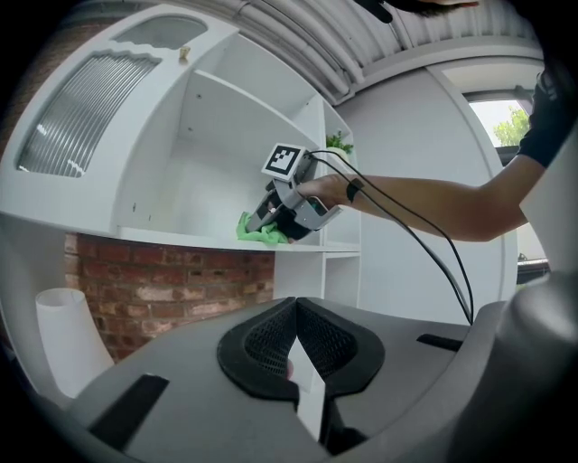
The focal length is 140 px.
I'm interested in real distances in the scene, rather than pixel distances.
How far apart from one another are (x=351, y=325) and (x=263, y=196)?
50.7 cm

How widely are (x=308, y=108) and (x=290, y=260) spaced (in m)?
0.605

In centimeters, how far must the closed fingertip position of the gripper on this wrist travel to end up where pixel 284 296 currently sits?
39.1

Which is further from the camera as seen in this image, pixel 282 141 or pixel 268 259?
pixel 268 259

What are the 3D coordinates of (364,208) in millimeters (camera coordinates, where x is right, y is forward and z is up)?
(122, 211, 38)

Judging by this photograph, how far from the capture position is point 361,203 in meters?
0.208

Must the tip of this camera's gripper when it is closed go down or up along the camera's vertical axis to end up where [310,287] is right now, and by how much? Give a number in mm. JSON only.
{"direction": "down", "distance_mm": 108}

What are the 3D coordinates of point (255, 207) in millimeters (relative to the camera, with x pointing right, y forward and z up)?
(-133, 489, 87)

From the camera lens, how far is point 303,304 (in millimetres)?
95

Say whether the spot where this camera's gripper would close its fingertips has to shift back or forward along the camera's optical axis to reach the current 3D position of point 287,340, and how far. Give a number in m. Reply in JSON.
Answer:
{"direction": "back", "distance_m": 0.022}

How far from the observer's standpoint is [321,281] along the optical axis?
1.153 ft

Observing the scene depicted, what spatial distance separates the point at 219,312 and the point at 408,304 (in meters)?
0.931

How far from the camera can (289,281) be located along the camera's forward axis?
0.442 m

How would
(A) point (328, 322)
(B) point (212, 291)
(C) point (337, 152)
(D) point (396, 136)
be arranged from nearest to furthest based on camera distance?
(A) point (328, 322)
(B) point (212, 291)
(C) point (337, 152)
(D) point (396, 136)

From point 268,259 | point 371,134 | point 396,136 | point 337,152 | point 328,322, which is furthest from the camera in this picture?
point 371,134

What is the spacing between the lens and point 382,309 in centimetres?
65.6

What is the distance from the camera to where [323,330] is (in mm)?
73

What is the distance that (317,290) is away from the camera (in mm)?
356

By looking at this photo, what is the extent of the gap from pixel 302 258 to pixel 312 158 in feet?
0.906

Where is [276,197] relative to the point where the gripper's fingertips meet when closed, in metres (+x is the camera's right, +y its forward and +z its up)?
(-0.033, 0.120, 0.111)

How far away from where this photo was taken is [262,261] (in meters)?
0.568

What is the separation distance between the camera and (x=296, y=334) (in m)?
0.099

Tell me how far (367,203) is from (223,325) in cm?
23.4

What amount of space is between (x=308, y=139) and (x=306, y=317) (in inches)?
16.80

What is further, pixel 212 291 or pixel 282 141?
pixel 212 291

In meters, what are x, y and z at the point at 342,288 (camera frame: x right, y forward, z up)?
(0.231, 0.567, -0.260)
